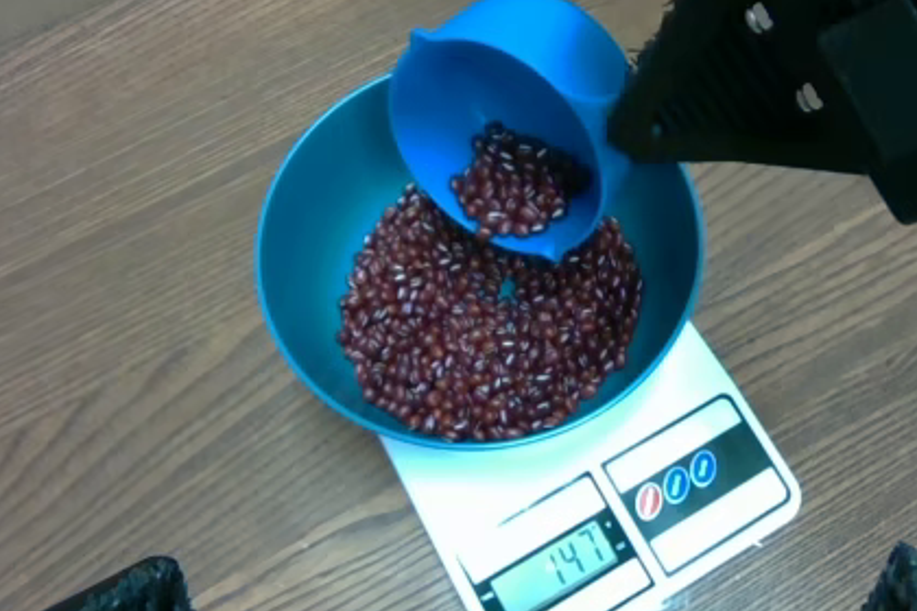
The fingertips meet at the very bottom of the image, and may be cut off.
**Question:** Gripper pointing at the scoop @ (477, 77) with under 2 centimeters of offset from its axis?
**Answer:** No

